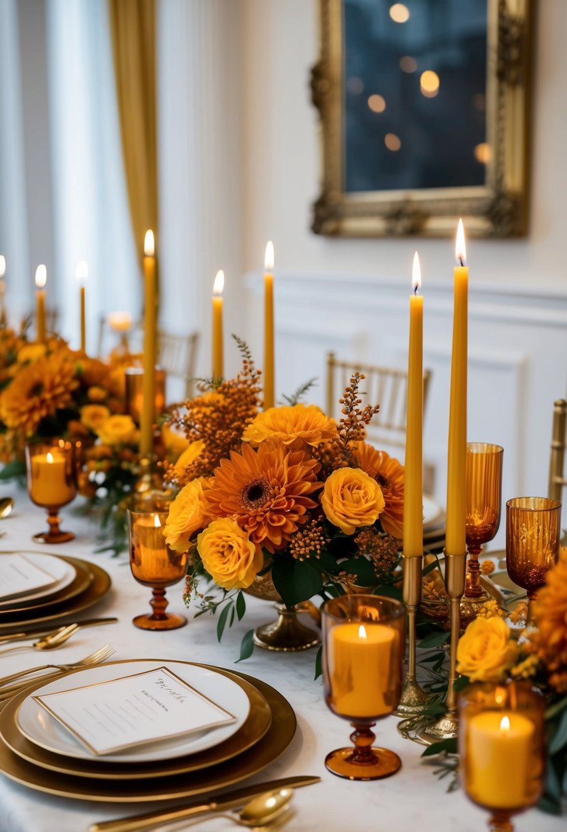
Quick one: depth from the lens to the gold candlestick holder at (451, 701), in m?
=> 1.46 meters
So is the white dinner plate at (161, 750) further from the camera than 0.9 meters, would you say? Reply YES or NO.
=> YES
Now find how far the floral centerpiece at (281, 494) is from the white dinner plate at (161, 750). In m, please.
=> 0.33 meters
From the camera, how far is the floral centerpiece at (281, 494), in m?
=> 1.61 meters
